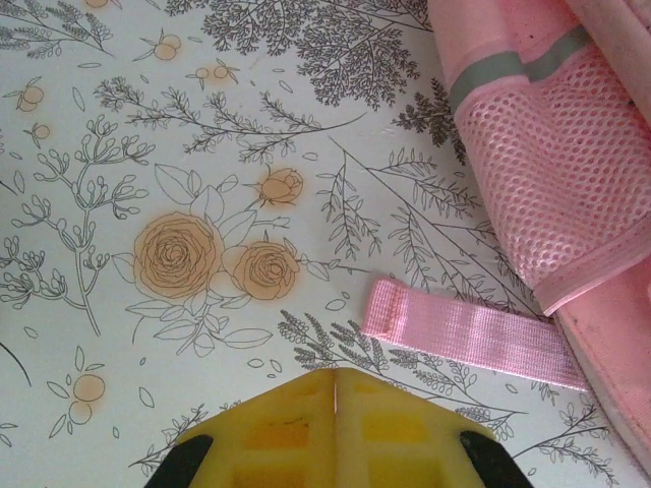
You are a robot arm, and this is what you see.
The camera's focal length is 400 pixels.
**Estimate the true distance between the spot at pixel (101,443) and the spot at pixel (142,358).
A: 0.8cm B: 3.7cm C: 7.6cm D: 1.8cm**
B

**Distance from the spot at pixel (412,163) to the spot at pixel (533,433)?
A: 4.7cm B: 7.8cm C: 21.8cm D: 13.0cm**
D

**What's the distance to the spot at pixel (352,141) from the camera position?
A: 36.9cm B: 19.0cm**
B

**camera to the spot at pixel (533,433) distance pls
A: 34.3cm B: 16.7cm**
B

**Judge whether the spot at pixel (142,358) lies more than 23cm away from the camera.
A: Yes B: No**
B

